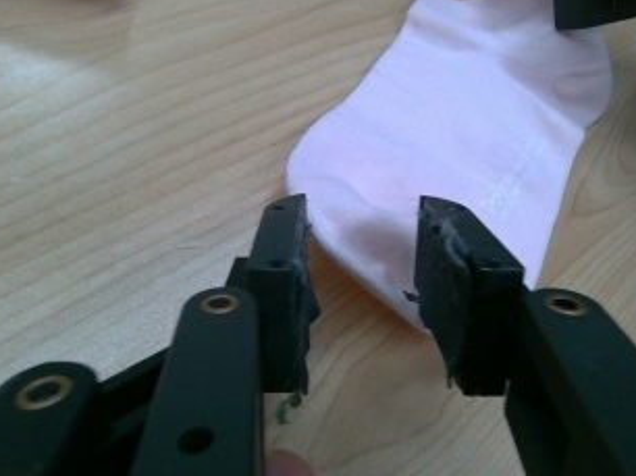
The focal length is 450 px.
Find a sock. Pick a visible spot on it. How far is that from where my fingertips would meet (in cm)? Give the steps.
Where the fingertips would meet: pixel (358, 234), depth ~ 11.2 cm
Sock: pixel (456, 127), depth ~ 16.7 cm
Ahead = object depth - fingertip depth = 16.7 - 11.2 = 5.5 cm
Right of the fingertips ~ 4.1 cm
Down from the fingertips ~ -3.9 cm
Total distance = sqrt(ahead**2 + right**2 + down**2) = sqrt(5.5**2 + 4.1**2 + (-3.9)**2) = 7.9 cm
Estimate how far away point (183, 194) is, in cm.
12.2
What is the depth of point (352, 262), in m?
0.101
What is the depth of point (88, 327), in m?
0.098
